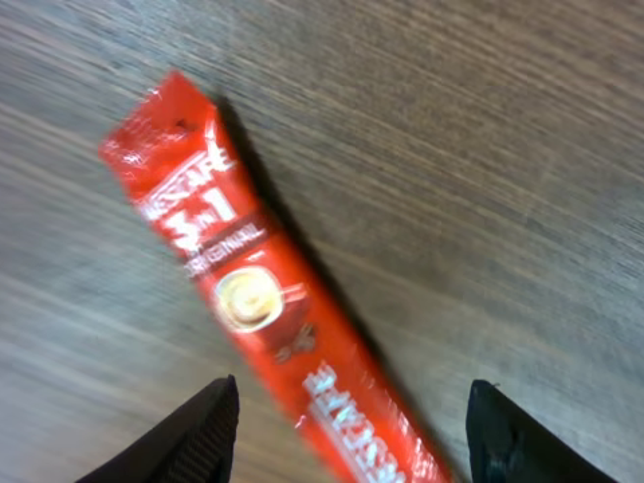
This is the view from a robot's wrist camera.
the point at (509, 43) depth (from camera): 3.7 inches.
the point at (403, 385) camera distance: 4.8 inches.
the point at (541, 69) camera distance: 3.7 inches.
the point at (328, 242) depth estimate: 4.5 inches.
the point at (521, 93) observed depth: 3.8 inches.
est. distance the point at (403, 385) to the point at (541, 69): 3.5 inches.
